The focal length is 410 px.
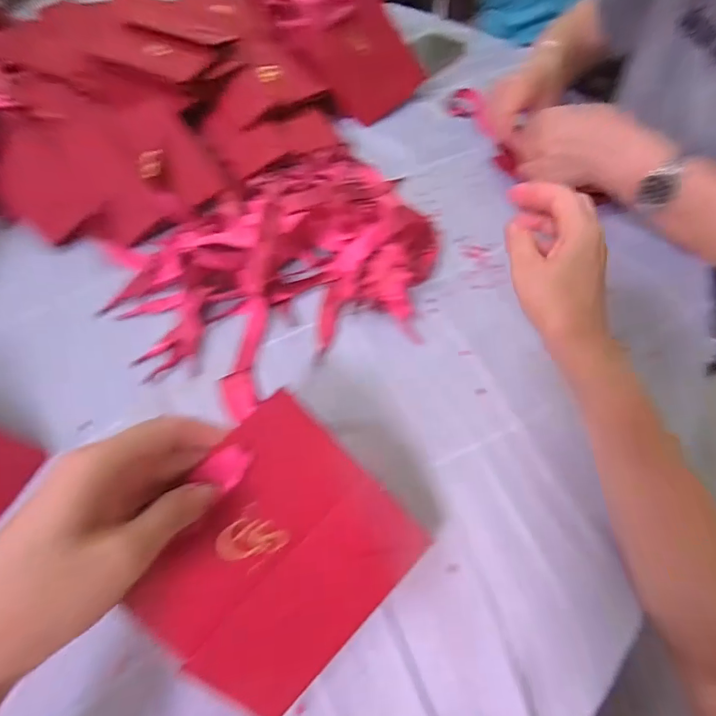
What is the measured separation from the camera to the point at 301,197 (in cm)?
44.9

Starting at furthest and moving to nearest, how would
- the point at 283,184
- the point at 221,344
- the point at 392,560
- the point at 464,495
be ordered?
the point at 283,184 > the point at 221,344 > the point at 464,495 > the point at 392,560

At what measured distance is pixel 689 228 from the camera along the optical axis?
1.227 ft

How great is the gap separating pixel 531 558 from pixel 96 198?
0.541m

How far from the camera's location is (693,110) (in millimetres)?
434

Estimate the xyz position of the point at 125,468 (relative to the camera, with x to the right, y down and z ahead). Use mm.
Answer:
(-101, 48, 184)

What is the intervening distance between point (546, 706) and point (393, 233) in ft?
1.300

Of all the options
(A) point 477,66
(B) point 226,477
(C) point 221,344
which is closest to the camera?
(B) point 226,477

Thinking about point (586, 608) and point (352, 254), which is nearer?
point (586, 608)

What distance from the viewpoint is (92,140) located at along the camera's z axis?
0.476 meters

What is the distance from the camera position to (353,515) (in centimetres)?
23.4

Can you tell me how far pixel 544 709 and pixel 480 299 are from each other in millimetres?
316

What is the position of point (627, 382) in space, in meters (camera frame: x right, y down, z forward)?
(0.169, 0.016, 0.243)

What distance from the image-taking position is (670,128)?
45.7 centimetres

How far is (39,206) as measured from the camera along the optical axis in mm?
467

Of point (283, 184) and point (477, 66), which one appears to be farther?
point (477, 66)

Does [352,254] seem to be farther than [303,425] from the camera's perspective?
Yes

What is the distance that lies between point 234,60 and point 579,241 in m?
0.533

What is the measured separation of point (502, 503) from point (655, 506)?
9.5 cm

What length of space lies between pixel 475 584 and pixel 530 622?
39 mm

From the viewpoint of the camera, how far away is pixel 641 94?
48.5 cm

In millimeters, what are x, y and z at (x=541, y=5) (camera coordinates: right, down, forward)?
(478, -912, 1059)

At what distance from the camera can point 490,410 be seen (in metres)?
0.333
